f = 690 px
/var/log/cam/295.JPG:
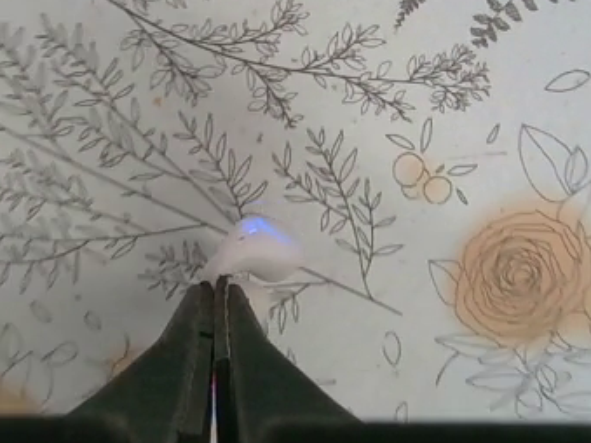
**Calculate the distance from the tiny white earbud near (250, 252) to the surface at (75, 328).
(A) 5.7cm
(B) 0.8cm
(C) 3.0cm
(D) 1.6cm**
(A) 5.7cm

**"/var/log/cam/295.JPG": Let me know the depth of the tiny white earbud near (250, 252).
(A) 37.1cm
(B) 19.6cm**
(B) 19.6cm

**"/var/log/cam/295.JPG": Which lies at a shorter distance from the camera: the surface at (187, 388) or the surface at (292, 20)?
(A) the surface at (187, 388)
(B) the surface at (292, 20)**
(A) the surface at (187, 388)

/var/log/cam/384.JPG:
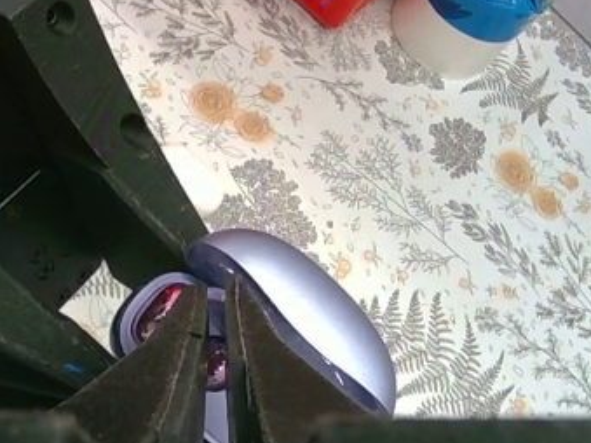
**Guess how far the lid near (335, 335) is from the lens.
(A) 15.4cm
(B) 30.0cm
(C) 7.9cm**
(A) 15.4cm

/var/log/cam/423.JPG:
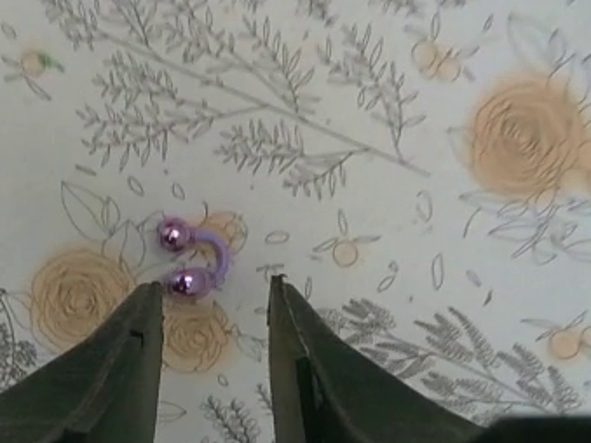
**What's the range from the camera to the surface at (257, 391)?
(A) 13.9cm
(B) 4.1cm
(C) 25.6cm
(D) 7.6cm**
(C) 25.6cm

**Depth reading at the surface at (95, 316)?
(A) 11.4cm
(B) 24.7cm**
(B) 24.7cm

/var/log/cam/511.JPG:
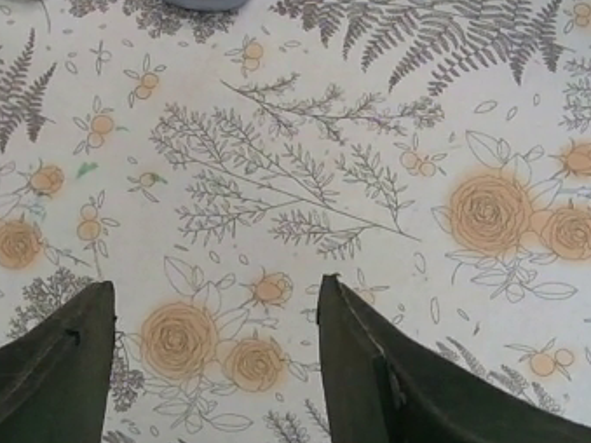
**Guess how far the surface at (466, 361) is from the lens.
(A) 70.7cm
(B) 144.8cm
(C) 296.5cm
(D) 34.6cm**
(D) 34.6cm

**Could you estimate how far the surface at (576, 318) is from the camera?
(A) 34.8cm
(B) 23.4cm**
(A) 34.8cm

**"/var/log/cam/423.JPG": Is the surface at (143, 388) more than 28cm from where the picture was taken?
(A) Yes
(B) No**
(B) No

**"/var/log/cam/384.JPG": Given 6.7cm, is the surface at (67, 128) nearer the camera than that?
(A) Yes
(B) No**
(B) No

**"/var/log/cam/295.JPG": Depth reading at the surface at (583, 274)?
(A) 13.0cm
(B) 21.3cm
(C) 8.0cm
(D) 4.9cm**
(B) 21.3cm

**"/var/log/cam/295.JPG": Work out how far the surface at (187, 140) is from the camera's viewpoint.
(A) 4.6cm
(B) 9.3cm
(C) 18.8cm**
(C) 18.8cm

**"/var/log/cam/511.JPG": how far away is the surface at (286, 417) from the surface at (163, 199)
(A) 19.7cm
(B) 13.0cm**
(B) 13.0cm

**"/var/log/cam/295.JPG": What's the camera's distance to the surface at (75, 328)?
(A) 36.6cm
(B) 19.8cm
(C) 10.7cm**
(B) 19.8cm

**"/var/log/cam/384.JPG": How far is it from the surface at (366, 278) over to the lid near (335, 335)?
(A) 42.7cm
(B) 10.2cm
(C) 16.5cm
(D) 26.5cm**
(A) 42.7cm

